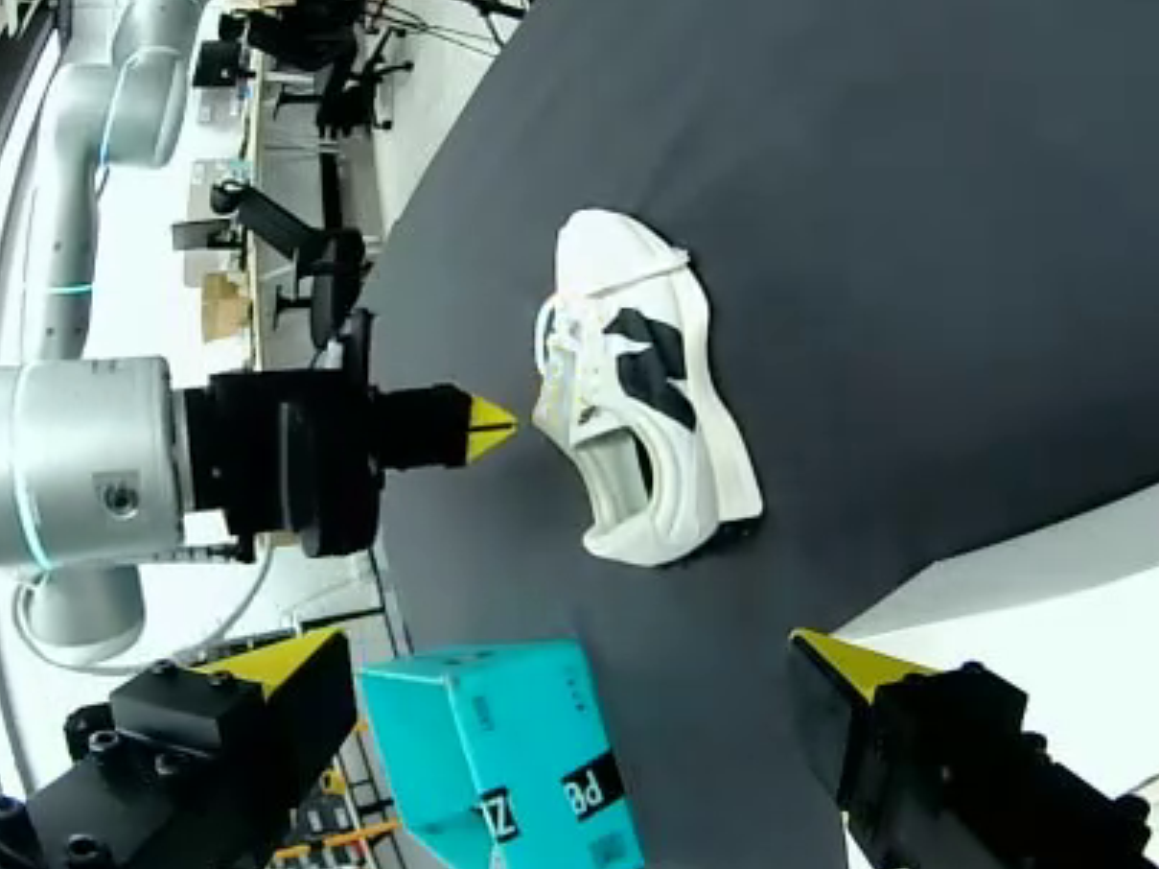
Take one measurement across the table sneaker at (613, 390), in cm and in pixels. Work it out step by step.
Actual size ~ 13.2 cm
Opposite edges: (533, 413), (707, 364)
Apparent size = sqrt((707 - 533)**2 + (413 - 364)**2) = 181 px
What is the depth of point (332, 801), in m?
2.31
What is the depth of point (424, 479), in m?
0.92
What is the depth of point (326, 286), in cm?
252.3
